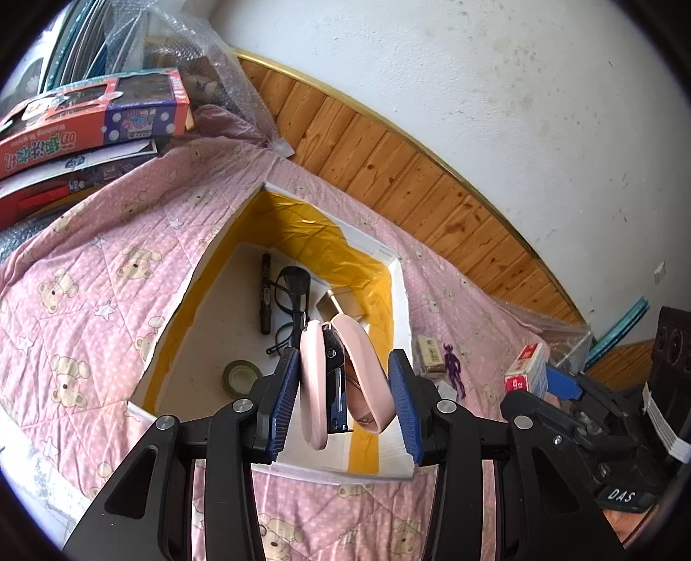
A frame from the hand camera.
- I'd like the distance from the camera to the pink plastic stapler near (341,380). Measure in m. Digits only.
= 0.109
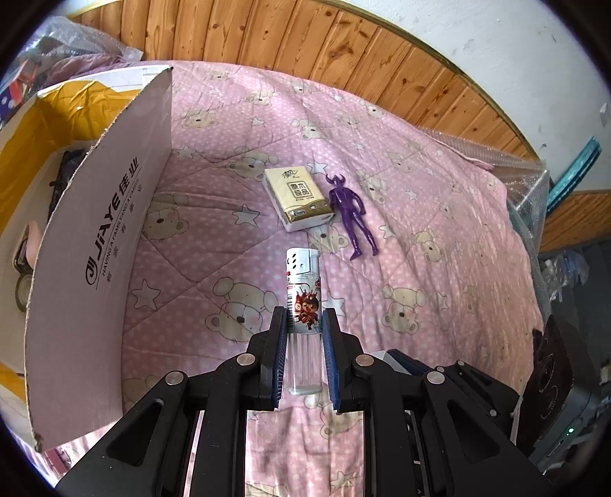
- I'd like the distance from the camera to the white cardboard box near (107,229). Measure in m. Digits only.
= 0.119
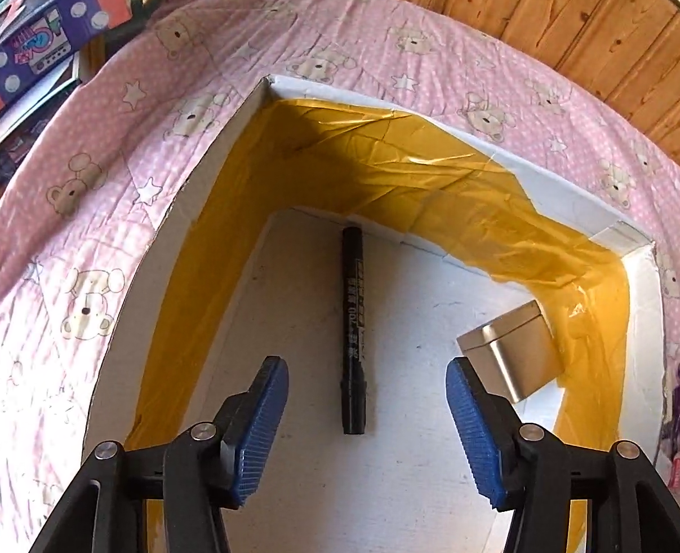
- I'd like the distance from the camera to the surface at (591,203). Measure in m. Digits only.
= 0.136
